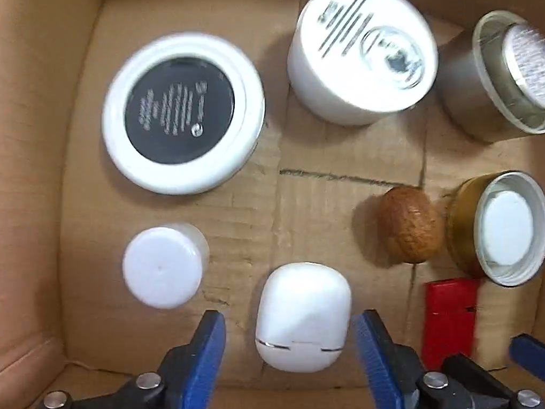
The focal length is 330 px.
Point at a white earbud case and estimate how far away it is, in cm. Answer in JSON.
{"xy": [303, 323], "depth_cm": 14.7}
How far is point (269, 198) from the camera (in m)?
0.162
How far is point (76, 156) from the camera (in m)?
0.145
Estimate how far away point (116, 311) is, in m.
0.154
